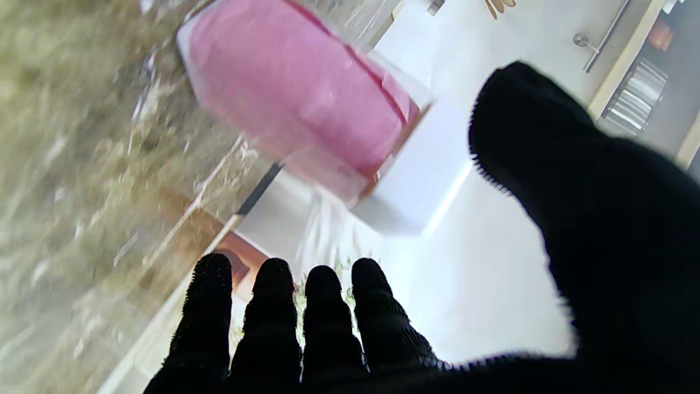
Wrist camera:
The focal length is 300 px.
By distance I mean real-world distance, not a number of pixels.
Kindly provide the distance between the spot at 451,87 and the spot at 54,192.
0.64 m
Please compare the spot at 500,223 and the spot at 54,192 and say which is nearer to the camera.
the spot at 54,192
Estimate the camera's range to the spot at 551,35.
0.61 m
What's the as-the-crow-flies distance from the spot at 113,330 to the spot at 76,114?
0.28 m
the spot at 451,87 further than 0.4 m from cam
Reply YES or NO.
YES
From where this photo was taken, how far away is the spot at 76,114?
0.11 m
